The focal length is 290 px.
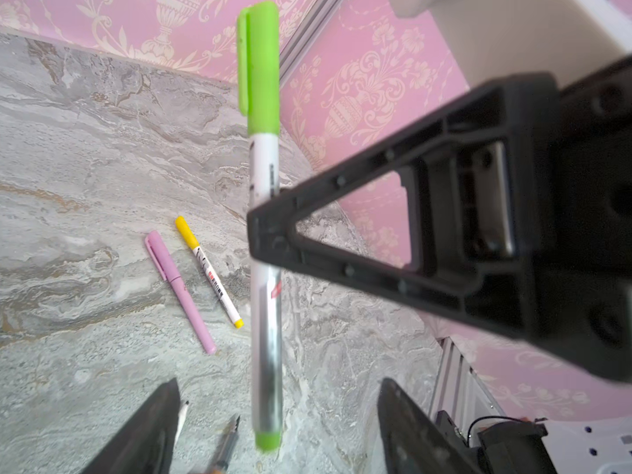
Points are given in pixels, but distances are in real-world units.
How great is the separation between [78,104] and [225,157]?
21.4 centimetres

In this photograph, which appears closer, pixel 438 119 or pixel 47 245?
pixel 438 119

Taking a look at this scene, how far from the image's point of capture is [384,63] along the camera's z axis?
659 millimetres

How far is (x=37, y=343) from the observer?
0.20 meters

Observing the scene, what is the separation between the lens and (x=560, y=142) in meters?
0.08

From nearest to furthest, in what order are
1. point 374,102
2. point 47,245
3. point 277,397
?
point 277,397, point 47,245, point 374,102

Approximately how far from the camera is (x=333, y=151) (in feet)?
2.46

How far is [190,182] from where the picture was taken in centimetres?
39.7

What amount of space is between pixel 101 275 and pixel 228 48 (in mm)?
533

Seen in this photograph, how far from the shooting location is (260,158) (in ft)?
0.31

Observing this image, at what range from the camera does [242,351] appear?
322 millimetres

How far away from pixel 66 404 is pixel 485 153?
28.4 cm

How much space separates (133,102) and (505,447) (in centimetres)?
63.5

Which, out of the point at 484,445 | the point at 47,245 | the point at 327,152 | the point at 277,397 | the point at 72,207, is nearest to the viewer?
the point at 277,397

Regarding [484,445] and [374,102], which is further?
[374,102]

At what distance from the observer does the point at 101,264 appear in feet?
0.85

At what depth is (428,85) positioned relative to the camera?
63.2 centimetres

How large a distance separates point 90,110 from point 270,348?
15.98 inches

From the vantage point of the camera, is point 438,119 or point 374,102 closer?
point 438,119

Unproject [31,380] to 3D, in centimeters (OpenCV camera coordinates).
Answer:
(-20.1, 9.5, 18.7)

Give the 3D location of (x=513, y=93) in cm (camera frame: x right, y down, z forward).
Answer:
(4.8, -3.3, 7.8)

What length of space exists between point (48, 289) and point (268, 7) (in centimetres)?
26.5

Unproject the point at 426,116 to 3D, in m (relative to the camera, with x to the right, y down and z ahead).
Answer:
(0.030, -0.031, 0.084)
